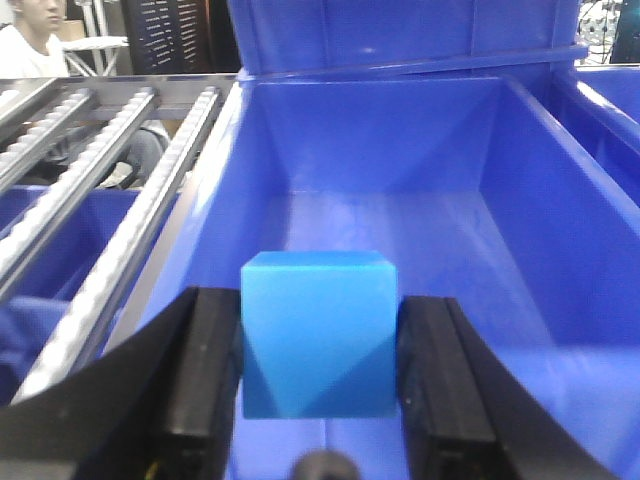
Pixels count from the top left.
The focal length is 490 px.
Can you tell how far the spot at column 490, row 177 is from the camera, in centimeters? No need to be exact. It's about 66 cm away.
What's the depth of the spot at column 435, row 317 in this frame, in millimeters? About 103 mm from the camera.
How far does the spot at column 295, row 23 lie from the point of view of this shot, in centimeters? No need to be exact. Its depth is about 65 cm.
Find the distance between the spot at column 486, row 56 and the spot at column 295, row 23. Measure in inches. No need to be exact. approx 10 in
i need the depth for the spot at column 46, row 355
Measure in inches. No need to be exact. Its depth is about 20 in.
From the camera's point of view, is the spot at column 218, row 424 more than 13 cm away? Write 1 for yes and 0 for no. 0
